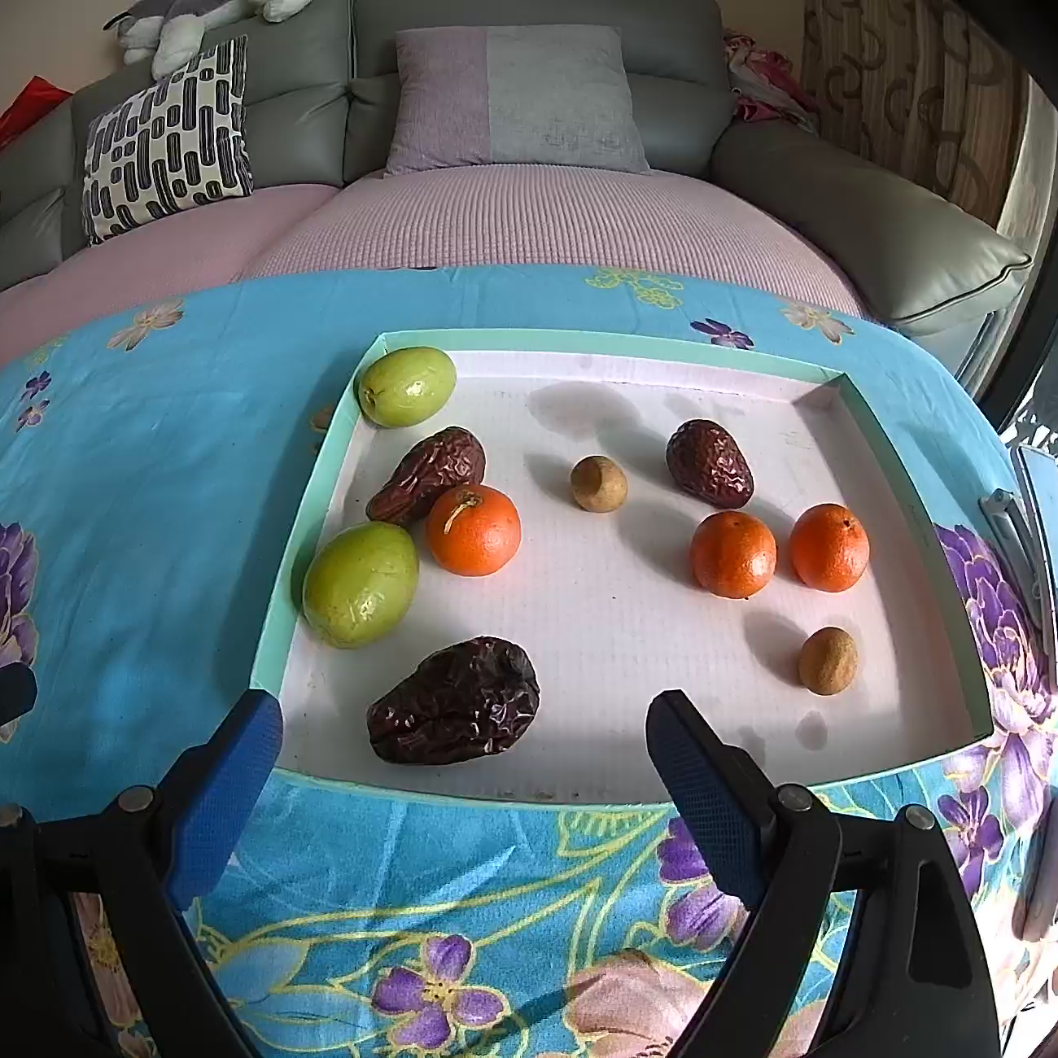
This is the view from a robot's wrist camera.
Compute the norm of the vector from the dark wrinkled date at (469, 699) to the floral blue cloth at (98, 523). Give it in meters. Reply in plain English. A straight line from the dark wrinkled date at (469, 699) to the floral blue cloth at (98, 523) would be 0.240 m long.
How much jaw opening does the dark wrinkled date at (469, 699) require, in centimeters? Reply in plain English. Side to side, the width of the dark wrinkled date at (469, 699) is about 3.5 cm.
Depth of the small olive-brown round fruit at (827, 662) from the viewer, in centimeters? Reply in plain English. The small olive-brown round fruit at (827, 662) has a depth from the camera of 14.5 cm.
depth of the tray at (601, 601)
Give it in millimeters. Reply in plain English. The estimated depth of the tray at (601, 601) from the camera is 188 mm.
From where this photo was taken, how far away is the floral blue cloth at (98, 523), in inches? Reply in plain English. Looking through the camera, the floral blue cloth at (98, 523) is about 9.2 in away.
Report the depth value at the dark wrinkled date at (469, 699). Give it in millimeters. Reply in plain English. From the lens, the dark wrinkled date at (469, 699) is about 142 mm away.
